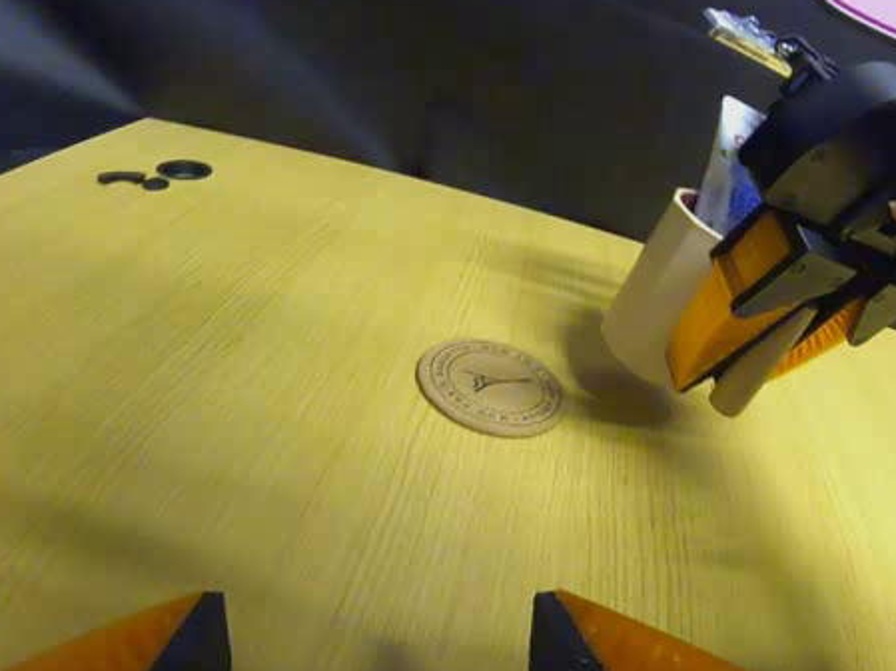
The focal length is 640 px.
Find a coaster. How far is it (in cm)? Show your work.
Location: (485, 382)
Edge pixels: (418, 369), (560, 404)
Size in the image = √((560 − 418)² + (404 − 369)²) = 146 px
Actual size ≈ 8.3 cm
Distance = focal length × actual size ÷ size in the image = 640 × 8.3 ÷ 146 = 36.4 cm
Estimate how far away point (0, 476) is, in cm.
22.6
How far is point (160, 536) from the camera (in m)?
0.223
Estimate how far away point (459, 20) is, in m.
0.507
